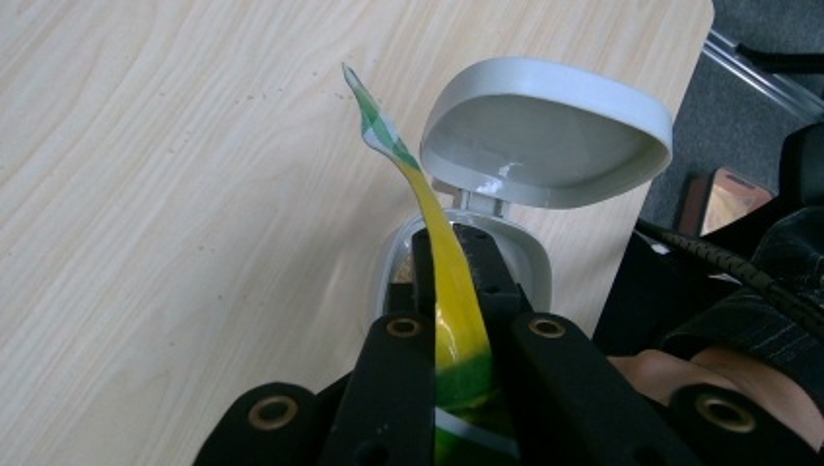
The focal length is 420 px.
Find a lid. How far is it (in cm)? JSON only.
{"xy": [547, 138], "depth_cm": 14.1}
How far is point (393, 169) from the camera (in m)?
0.285
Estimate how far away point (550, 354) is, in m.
0.065
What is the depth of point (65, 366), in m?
0.233
